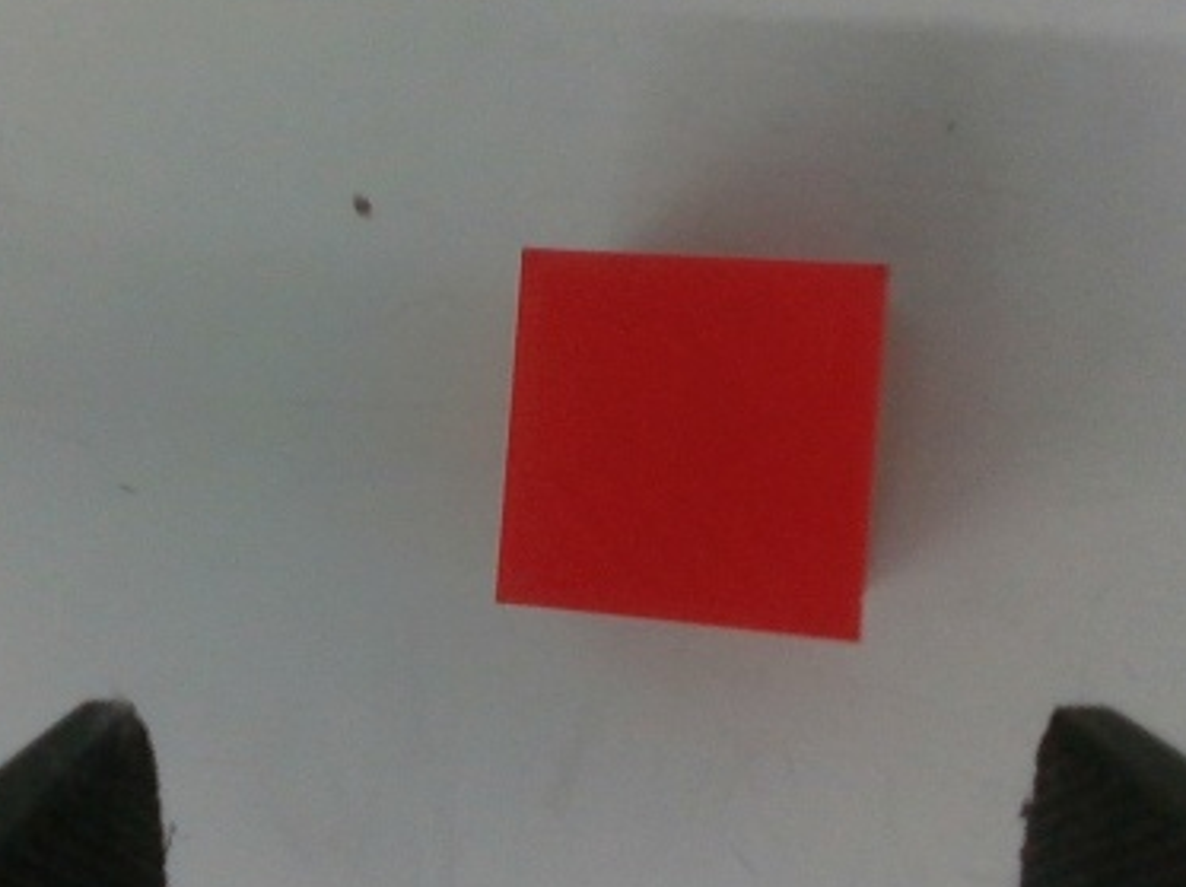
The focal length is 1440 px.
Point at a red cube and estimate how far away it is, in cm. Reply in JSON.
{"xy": [694, 357], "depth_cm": 19.8}
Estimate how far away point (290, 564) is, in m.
0.259
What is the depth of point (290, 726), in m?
0.260
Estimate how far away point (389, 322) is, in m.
0.254
